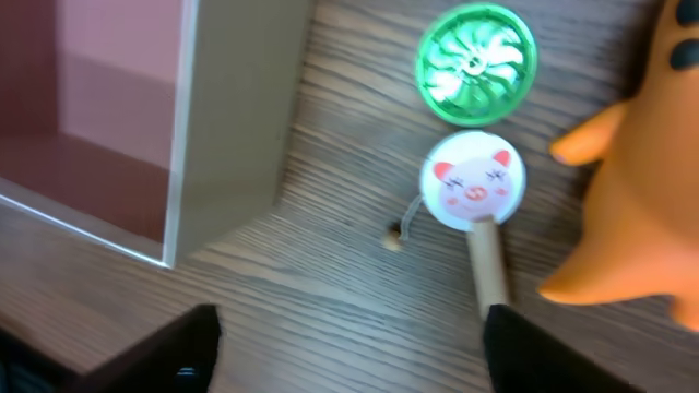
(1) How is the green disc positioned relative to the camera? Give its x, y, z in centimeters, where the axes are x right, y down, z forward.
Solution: (5.7, -6.2, 15.3)
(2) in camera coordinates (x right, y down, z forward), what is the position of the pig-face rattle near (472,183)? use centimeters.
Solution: (6.0, -0.5, 17.0)
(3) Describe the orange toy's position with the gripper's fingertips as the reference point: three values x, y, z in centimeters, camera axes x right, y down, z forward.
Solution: (10.3, -1.2, 3.0)
